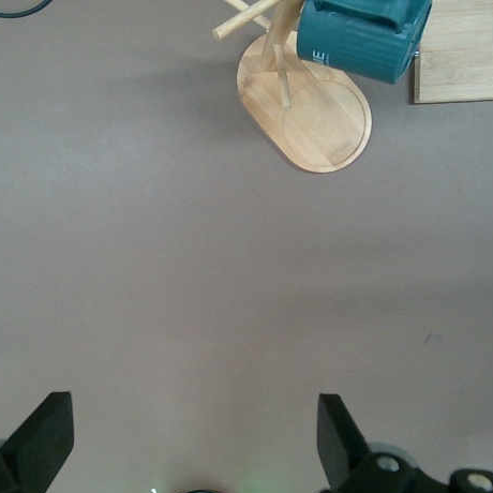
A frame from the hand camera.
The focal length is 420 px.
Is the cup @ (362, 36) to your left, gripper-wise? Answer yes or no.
no
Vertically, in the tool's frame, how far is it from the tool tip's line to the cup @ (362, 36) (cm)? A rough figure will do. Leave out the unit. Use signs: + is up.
+24
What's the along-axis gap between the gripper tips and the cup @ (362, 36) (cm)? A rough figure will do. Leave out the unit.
21
